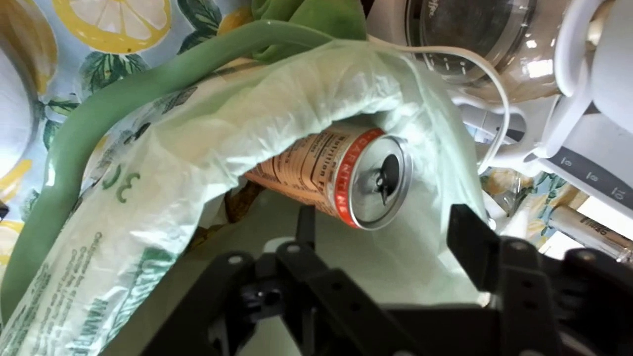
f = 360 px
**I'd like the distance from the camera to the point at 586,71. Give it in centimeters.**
Close to 24.2 cm.

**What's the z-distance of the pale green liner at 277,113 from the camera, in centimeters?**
Its depth is about 14.3 cm.

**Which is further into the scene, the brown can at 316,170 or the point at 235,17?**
Farther: the point at 235,17

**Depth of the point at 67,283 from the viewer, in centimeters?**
13.7 cm from the camera.

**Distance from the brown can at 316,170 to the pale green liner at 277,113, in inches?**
Best guess: 1.9 in.

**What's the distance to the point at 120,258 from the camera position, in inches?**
5.4 in.

